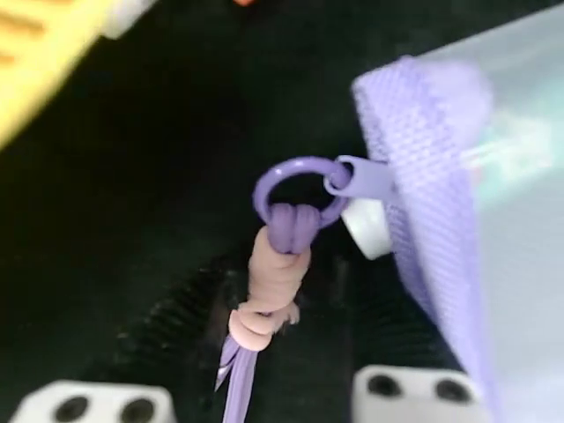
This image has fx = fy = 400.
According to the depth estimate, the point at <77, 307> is 139 millimeters from the camera.
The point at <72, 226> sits 125 millimeters from the camera.
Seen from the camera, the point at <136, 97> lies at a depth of 107 millimeters.
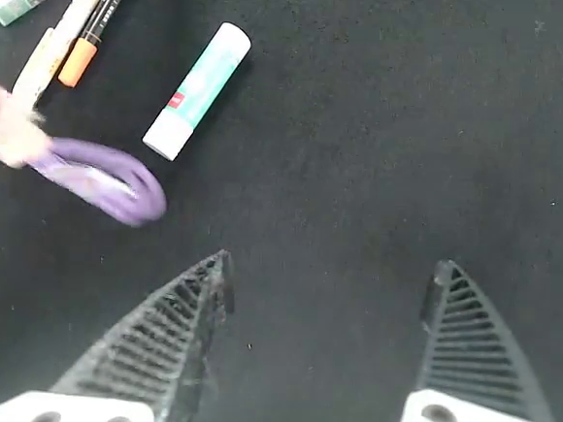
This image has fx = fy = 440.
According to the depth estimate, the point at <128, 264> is 246 millimeters from the camera.
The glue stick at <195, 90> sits 231 millimeters from the camera.
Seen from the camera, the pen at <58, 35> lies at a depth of 234 millimeters.
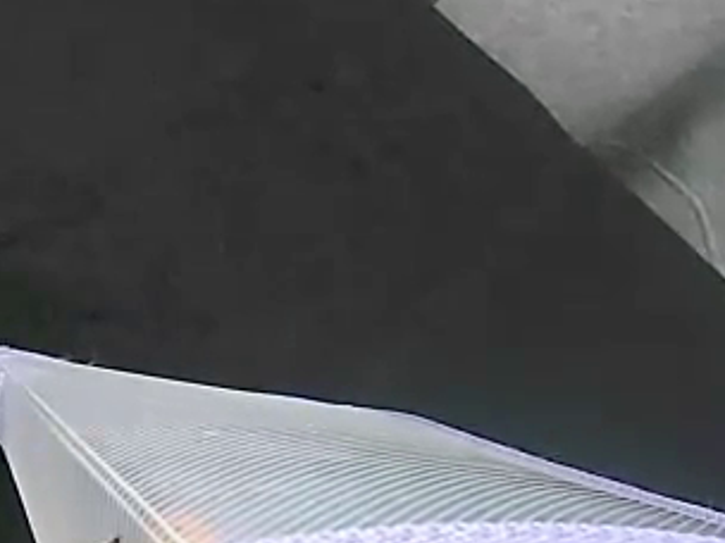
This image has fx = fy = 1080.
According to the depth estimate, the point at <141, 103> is 370 millimeters from the camera.
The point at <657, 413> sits 405 millimeters from the camera.
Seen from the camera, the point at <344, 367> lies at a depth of 353 millimeters.
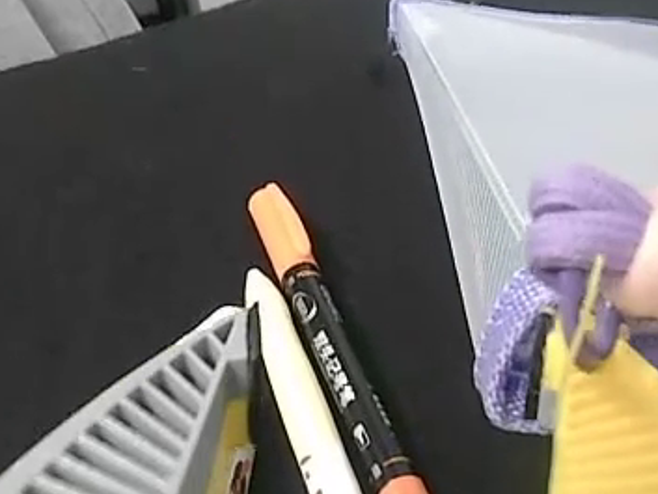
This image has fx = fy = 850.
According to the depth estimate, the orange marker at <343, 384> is 211 millimeters from the camera.
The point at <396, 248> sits 262 millimeters from the camera.
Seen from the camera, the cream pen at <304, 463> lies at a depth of 198 millimeters.
